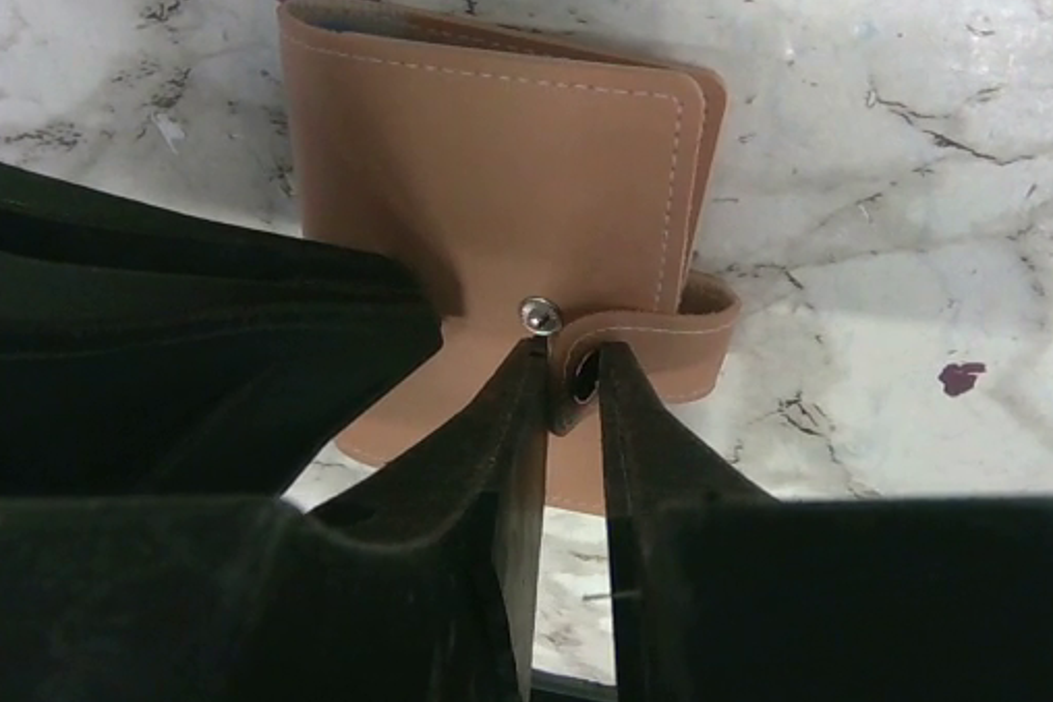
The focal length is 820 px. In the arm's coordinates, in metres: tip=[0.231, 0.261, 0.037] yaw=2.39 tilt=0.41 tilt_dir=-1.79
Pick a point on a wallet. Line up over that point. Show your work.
Wallet: pixel (523, 166)
Spot straight below the gripper: (577, 360)
Gap right in the picture ~ -0.009 m
Gap up in the picture ~ 0.036 m
Picture right, in the arm's axes = (cos(yaw), sin(yaw)) = (cos(2.39), sin(2.39)) = (-0.731, 0.683)
Picture up, in the arm's axes = (-sin(yaw), cos(yaw)) = (-0.683, -0.731)
Move = gap right * picture right + gap up * picture up = -0.009 * (-0.731, 0.683) + 0.036 * (-0.683, -0.731) = (-0.018, -0.032) m
New position = tip + move = (0.231, 0.261) + (-0.018, -0.032) = (0.213, 0.229) m
Length of the move = sqrt((-0.018)**2 + (-0.032)**2) = 0.037 m
Lined up to begin with (within 0.02 m)? 0.037 >= 0.02, so no
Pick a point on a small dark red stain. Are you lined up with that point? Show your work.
Small dark red stain: pixel (960, 373)
Spot straight below the gripper: (577, 360)
Gap right in the picture ~ 0.072 m
Gap up in the picture ~ -0.013 m
Picture right, in the arm's axes = (cos(yaw), sin(yaw)) = (cos(2.39), sin(2.39)) = (-0.731, 0.683)
Picture up, in the arm's axes = (-sin(yaw), cos(yaw)) = (-0.683, -0.731)
Move = gap right * picture right + gap up * picture up = 0.072 * (-0.731, 0.683) + (-0.013) * (-0.683, -0.731) = (-0.044, 0.059) m
New position = tip + move = (0.231, 0.261) + (-0.044, 0.059) = (0.187, 0.320) m
Length of the move = sqrt((-0.044)**2 + 0.059**2) = 0.074 m
Lined up (within 0.02 m)? 0.074 >= 0.02, so no
